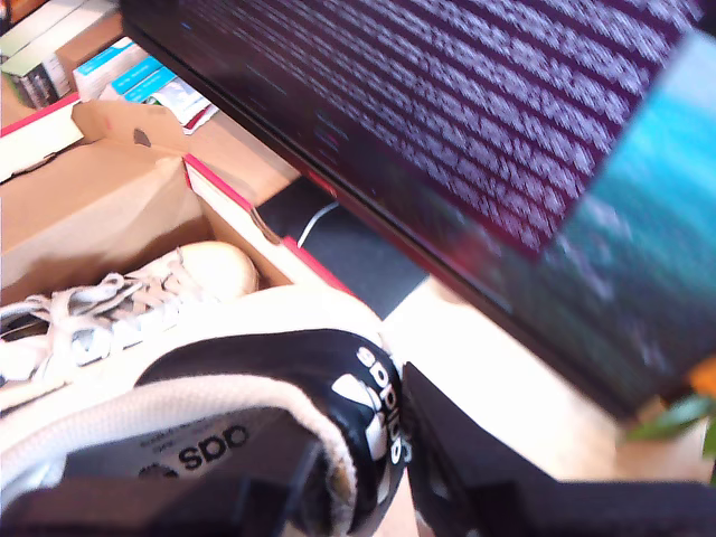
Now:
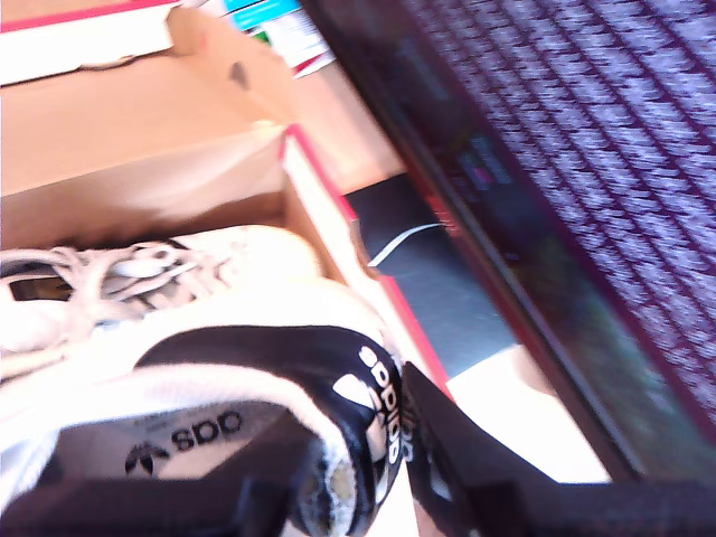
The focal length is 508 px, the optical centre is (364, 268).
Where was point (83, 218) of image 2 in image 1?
[44, 275]
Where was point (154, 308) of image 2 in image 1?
[117, 320]
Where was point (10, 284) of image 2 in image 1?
[3, 337]
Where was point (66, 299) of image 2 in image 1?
[46, 331]
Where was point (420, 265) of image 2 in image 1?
[338, 240]
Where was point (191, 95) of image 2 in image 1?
[104, 162]
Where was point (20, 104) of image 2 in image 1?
out of view
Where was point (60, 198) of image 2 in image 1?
[22, 262]
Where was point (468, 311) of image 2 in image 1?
[388, 262]
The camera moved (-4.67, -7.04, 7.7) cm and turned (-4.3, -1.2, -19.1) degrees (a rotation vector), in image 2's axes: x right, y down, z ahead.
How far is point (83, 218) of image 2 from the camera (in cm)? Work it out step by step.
Same point in image 1: (44, 275)
Lens distortion: small
With the camera's turn undone = (44, 275) rotated by (4.3, 1.2, 19.1) degrees = (77, 135)
Parallax in y = 135 - 218 = -83 px
Pixels from centre = 135 - 268 = -133 px
Depth = (focal length · move down - pixels from centre · move ahead) / parallax = (508 · (-7.04) - (-133) · 7.7) / (-83) = (-3576.32 - (-1024.1)) / (-83) = -2552.22 / (-83) = 30.7 cm
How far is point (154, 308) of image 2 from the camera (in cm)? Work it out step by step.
Same point in image 1: (117, 320)
Lens distortion: small
With the camera's turn undone = (117, 320) rotated by (4.3, 1.2, 19.1) degrees = (132, 201)
Parallax in y = 201 - 308 = -107 px
Pixels from centre = 201 - 268 = -67 px
Depth = (focal length · move down - pixels from centre · move ahead) / parallax = (508 · (-7.04) - (-67) · 7.7) / (-107) = (-3576.32 - (-515.9)) / (-107) = -3060.42 / (-107) = 28.6 cm
